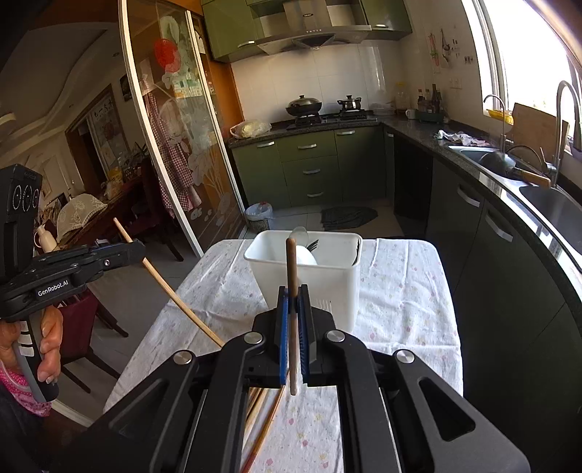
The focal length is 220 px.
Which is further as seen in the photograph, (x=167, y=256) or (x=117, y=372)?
(x=167, y=256)

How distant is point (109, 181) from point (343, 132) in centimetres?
228.1

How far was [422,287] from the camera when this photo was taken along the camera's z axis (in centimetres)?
35.7

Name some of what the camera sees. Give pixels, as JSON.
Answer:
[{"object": "glass sliding door", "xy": [174, 138]}, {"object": "dark brown chopstick", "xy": [291, 309]}]

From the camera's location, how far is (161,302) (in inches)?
60.07

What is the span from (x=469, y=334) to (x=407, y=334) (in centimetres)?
54.7

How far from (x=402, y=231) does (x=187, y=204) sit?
1527 millimetres

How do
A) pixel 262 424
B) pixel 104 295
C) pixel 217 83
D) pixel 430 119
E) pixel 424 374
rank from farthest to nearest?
pixel 104 295 > pixel 217 83 > pixel 430 119 > pixel 262 424 > pixel 424 374

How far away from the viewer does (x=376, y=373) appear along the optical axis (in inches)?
2.53

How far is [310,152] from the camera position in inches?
67.80

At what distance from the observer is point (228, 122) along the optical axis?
1.804 metres

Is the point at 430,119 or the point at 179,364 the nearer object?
the point at 179,364

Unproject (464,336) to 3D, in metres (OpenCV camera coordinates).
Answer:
(0.647, 0.354, 0.578)

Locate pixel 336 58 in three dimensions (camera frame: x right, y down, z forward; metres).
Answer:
(0.459, -1.767, 1.604)

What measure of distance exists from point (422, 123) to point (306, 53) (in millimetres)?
1298

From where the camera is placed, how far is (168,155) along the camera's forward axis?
1.072 m

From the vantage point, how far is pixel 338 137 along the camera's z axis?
63.44 inches

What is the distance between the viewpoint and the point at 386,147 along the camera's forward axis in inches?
60.56
